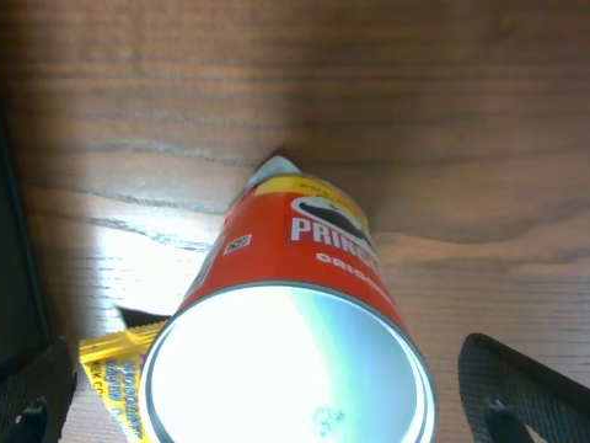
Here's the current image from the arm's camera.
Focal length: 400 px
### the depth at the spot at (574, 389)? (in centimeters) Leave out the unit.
7.0

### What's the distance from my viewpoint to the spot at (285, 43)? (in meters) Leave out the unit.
0.159

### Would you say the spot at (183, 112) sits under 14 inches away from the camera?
yes

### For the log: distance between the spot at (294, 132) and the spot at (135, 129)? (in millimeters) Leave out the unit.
70

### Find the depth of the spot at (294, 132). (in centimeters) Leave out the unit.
17.1

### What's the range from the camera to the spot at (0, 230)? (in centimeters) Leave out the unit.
16.8

